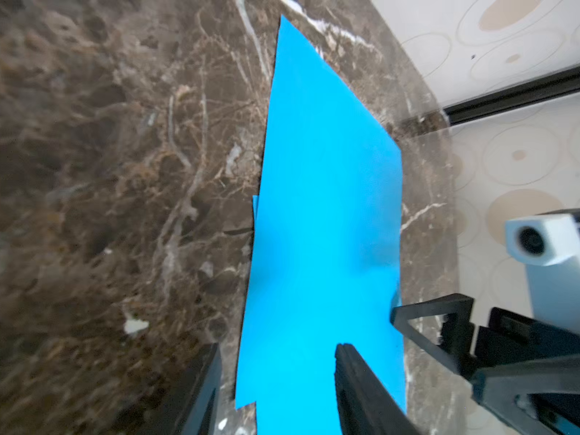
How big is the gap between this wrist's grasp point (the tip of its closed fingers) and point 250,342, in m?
0.02

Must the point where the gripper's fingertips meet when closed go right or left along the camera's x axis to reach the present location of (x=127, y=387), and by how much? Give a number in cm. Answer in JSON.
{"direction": "left", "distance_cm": 4.7}

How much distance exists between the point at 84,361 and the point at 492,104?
0.65m

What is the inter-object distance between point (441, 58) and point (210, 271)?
46.5 centimetres

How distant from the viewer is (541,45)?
0.37m

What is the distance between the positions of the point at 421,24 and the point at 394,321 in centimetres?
34.6

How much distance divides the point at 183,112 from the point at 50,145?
0.04 metres

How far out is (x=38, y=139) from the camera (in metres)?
0.06

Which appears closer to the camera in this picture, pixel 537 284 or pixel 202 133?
pixel 202 133

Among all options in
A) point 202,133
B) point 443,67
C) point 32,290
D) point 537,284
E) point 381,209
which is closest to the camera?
point 32,290

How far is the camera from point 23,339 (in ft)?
0.19

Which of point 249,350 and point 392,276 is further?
point 392,276

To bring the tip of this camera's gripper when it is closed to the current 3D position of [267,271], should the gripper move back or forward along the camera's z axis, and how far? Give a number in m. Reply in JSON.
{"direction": "forward", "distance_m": 0.027}

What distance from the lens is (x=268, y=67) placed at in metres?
0.13

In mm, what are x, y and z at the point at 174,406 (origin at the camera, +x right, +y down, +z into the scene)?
(-31, 47, 63)

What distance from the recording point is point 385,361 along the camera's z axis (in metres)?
0.22

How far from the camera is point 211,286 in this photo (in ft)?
0.33

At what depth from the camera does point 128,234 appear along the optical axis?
7.8 cm

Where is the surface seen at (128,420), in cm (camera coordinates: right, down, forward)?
(-5.2, 6.1, 7.5)

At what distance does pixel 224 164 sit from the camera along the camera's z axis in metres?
0.11

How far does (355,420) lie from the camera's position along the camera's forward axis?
0.08 m

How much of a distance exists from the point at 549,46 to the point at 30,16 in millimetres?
575

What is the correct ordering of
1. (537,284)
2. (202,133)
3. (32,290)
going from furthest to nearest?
(537,284), (202,133), (32,290)

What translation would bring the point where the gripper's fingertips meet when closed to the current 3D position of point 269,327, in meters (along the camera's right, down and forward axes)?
(-0.005, 0.001, 0.027)

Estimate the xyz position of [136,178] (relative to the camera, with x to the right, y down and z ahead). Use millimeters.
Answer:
(-53, -12, 80)

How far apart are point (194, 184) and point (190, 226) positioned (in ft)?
0.05

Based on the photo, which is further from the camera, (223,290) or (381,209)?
(381,209)
